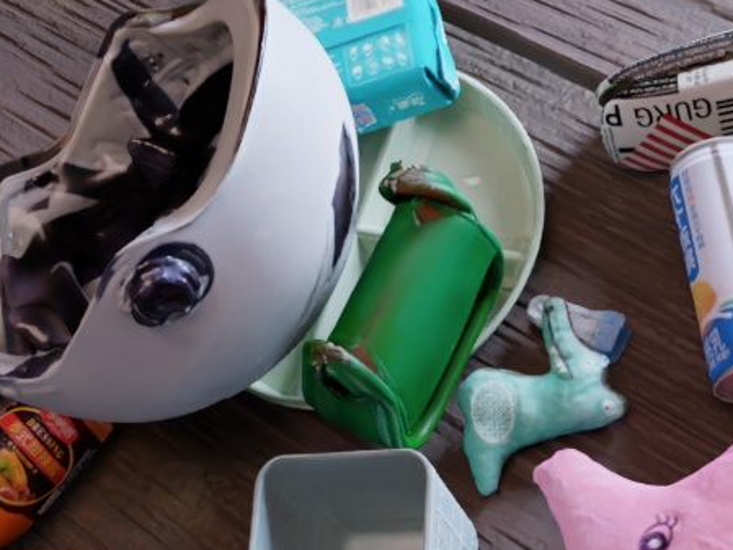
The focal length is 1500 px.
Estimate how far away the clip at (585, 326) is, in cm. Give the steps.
Edge pixels: (531, 298), (626, 345)
Physical size ≈ 5.8 cm
Apparent size = sqrt((626 - 531)^2 + (345 - 298)^2) = 106 px
Distance = focal length * physical size / apparent size = 1500 * 5.8 / 106 = 82.1 cm
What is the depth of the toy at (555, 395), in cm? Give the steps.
Edge pixels: (463, 445), (609, 358)
Physical size ≈ 9.0 cm
Apparent size = sqrt((609 - 463)^2 + (445 - 358)^2) = 170 px
Distance = focal length * physical size / apparent size = 1500 * 9.0 / 170 = 79.4 cm
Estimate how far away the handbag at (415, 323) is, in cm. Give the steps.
Edge pixels: (449, 178), (333, 424)
Physical size ≈ 14.0 cm
Apparent size = sqrt((449 - 333)^2 + (424 - 178)^2) = 272 px
Distance = focal length * physical size / apparent size = 1500 * 14.0 / 272 = 77.2 cm
